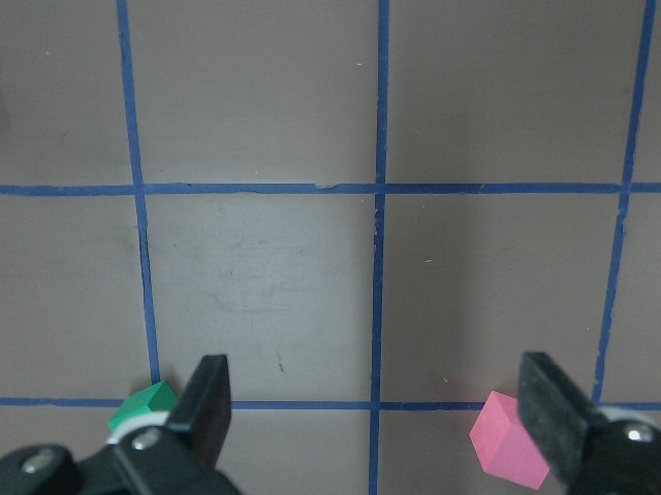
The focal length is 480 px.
Pixel x=396, y=455 sits 21.2in from the camera.
The distance from the camera to pixel x=9, y=175 comes out to 18.6in.
Relative to the camera, pixel x=42, y=225 sits at a depth of 19.0in.
Pixel x=37, y=366 lies at roughly 20.5in from the camera.
Pixel x=59, y=425 lies at roughly 21.1in from the camera.
The depth of pixel x=329, y=199 is 18.7in.
